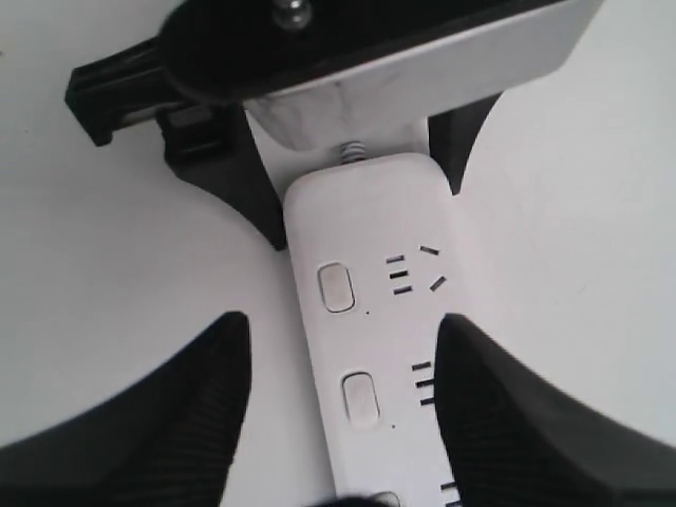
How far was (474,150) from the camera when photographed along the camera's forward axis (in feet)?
0.802

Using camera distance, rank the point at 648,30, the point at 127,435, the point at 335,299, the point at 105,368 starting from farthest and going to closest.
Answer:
the point at 648,30, the point at 105,368, the point at 335,299, the point at 127,435

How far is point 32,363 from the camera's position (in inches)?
8.98

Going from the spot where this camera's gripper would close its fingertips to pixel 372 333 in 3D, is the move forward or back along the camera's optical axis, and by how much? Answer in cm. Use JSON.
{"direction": "forward", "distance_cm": 7.7}

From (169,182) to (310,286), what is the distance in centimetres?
9.0

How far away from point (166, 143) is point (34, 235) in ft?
0.355

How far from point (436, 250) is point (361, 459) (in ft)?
0.269

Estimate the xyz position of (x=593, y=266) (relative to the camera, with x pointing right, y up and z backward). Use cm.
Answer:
(11.4, -1.6, -23.3)

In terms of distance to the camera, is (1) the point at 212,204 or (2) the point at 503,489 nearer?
(2) the point at 503,489

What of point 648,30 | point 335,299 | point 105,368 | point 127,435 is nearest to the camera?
point 127,435

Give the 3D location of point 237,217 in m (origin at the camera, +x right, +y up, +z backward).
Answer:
(-0.045, 0.006, -0.237)

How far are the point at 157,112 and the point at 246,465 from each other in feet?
0.468

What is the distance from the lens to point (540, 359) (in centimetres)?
22.5

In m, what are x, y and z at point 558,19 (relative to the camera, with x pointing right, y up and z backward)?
(0.039, 0.037, -0.092)

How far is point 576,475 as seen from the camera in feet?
0.186

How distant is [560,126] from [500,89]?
0.517ft

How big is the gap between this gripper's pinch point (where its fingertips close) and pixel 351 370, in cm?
7.7

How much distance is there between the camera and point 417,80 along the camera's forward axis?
0.094 meters

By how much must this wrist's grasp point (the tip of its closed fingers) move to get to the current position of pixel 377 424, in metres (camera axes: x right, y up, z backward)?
(0.013, -0.037, -0.071)

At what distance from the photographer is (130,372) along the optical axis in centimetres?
22.5

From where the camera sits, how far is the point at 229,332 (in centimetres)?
10.2

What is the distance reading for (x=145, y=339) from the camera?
0.228 meters

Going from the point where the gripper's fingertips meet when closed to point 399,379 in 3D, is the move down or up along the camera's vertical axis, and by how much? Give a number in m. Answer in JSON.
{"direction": "down", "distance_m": 0.021}

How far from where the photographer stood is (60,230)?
0.786 feet

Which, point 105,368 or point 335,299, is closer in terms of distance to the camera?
point 335,299

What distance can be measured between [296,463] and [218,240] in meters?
0.100
